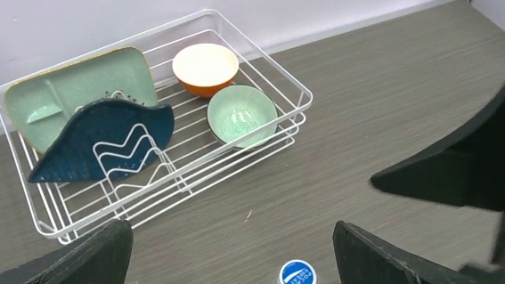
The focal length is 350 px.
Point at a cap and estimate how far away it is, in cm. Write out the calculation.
Pixel: (297, 276)
Edge pixels: (278, 281), (316, 281)
Apparent size = 316 - 278 = 38 px
Physical size ~ 3.0 cm
Depth = focal length * physical size / apparent size = 350 * 3.0 / 38 = 27.6 cm
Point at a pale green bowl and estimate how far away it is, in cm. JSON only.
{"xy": [240, 108], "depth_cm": 56.0}
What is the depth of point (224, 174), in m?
0.571
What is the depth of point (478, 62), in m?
0.689
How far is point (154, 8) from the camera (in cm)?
60.1
